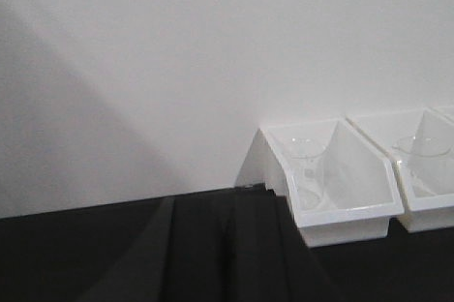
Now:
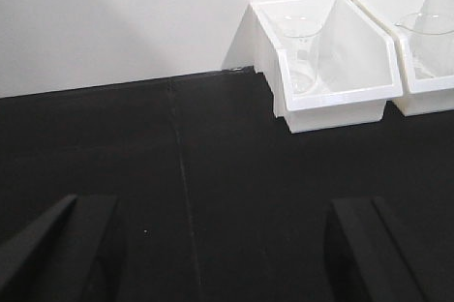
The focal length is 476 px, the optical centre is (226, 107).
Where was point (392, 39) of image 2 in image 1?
[390, 161]
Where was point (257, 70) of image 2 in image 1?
[267, 187]
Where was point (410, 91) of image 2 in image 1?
[411, 209]
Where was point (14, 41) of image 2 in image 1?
[47, 161]
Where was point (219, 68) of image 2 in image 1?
[232, 185]
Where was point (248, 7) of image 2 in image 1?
[258, 130]
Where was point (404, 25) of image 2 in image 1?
[400, 148]
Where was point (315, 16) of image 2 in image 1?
[319, 138]
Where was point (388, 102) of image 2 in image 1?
[392, 219]
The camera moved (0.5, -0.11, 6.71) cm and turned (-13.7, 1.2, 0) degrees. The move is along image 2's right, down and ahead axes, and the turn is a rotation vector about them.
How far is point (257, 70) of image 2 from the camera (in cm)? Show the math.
Match in image 1: (267, 187)
Lens distortion: small
With the camera's turn undone = (267, 187) rotated by (13.7, -1.2, 0) degrees = (257, 72)
Shift in y = 72 - 70 = 2 px, too small to triangulate
Depth by eye ≈ 79.5 cm
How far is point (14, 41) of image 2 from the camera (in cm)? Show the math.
Match in image 1: (47, 161)
Lens distortion: small
With the camera's turn undone = (47, 161) rotated by (13.7, -1.2, 0) degrees = (35, 47)
Shift in x = 35 - 14 = 21 px
Pixels from centre = 35 - 226 = -191 px
Depth = (focal length × move right - pixels from centre × move ahead) / shift = (476 × 0.5 - (-191) × 6.71) / 21 = (238 - (-1281.61)) / 21 = 1519.61 / 21 = 72.4 cm
